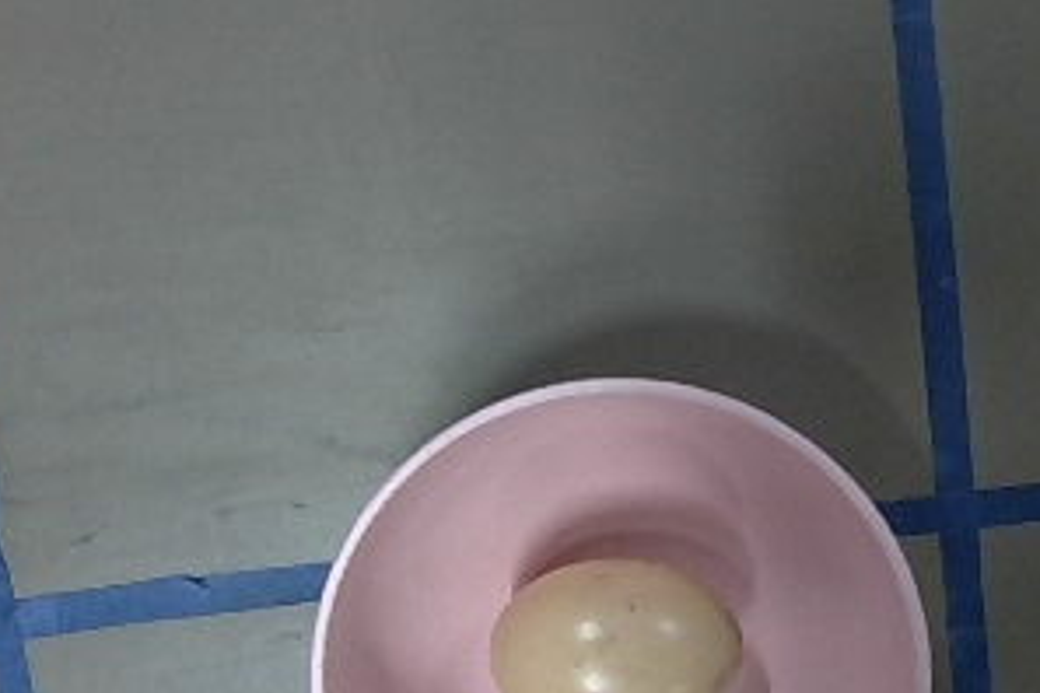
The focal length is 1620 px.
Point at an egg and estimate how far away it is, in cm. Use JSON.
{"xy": [621, 656], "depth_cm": 36.0}
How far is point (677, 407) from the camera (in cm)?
35.6
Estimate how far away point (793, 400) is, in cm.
40.3
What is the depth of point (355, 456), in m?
0.401
